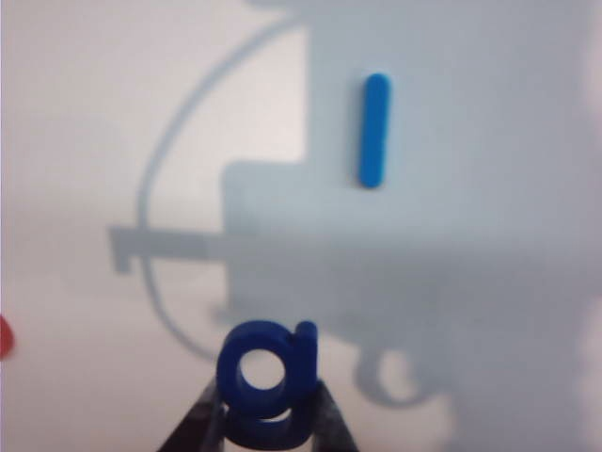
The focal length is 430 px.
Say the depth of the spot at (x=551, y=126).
122mm

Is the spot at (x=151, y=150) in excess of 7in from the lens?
no

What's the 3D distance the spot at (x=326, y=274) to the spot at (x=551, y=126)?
81mm

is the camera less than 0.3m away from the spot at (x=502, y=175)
yes

